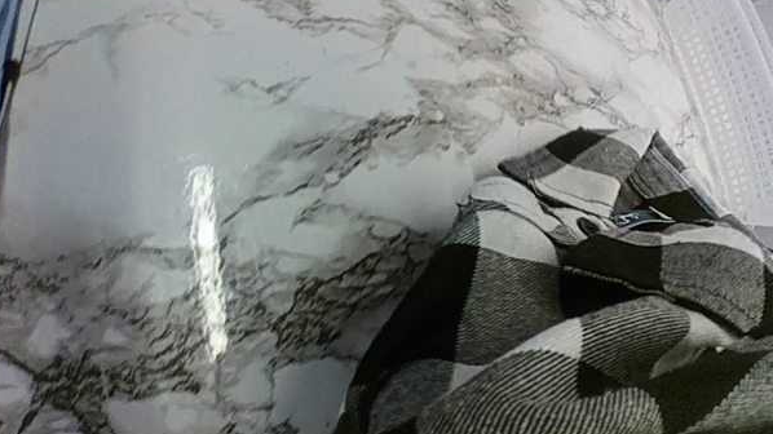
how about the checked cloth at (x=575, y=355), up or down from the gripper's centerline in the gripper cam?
up
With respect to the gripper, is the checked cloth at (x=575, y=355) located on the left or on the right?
right
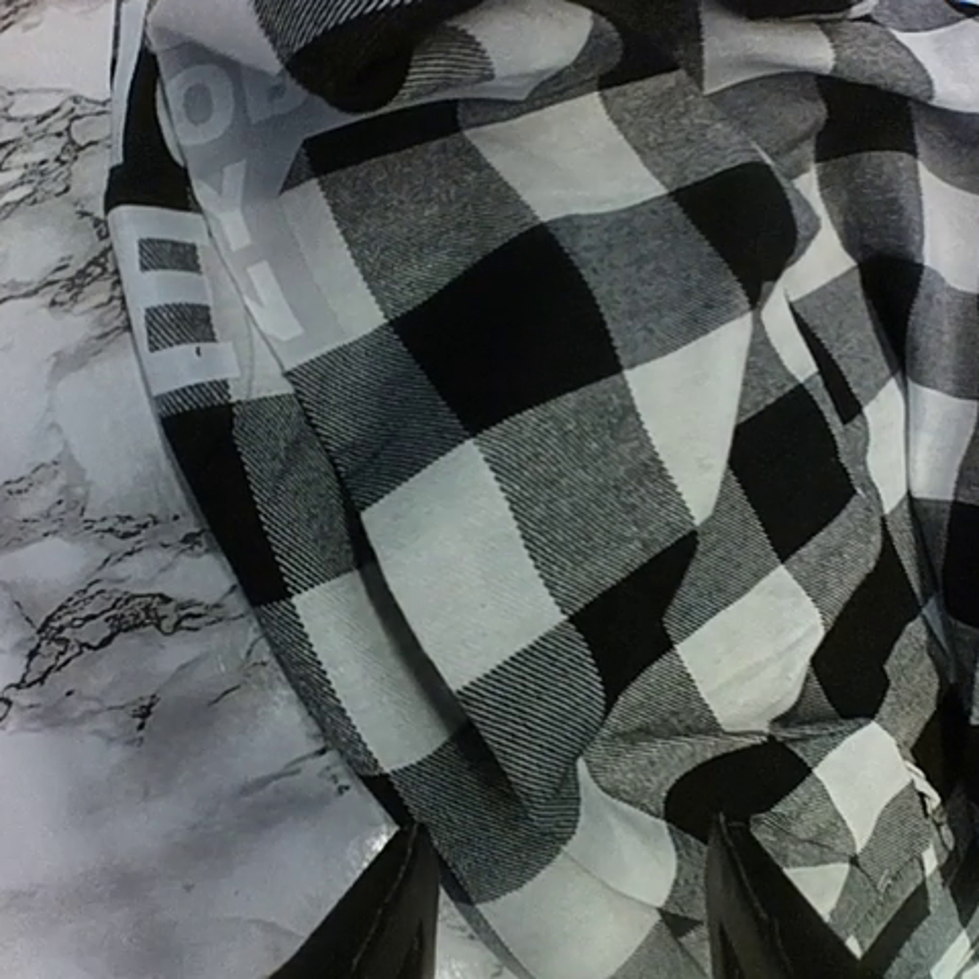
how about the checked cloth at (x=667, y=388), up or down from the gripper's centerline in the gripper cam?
up
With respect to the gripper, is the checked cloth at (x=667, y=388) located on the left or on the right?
right
